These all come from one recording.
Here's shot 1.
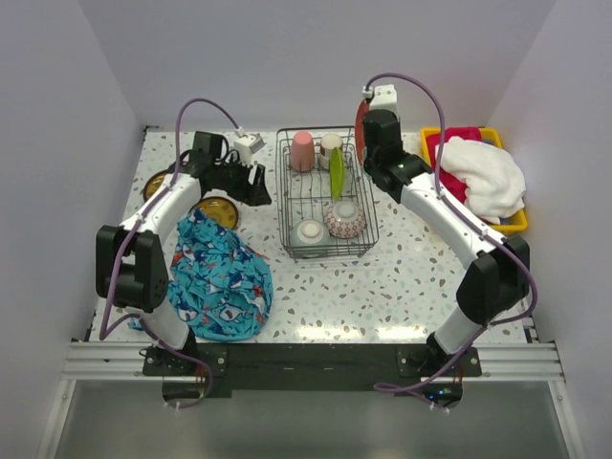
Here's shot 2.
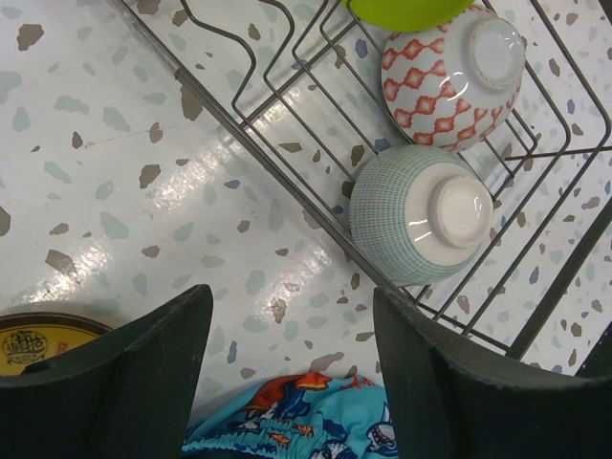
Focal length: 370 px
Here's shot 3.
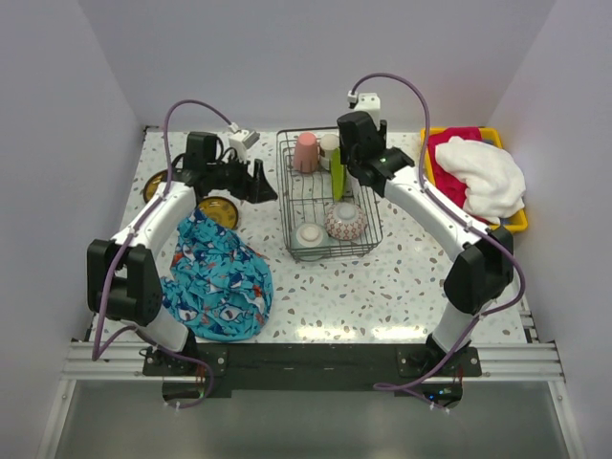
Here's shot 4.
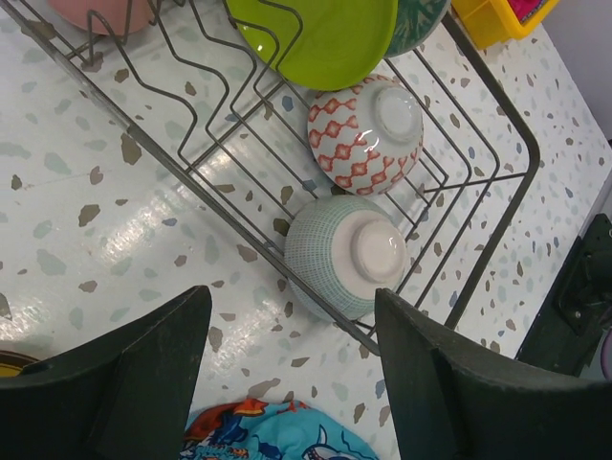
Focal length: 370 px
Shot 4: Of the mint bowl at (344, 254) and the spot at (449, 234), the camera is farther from the spot at (449, 234).
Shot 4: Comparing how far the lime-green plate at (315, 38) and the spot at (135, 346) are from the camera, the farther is the lime-green plate at (315, 38).
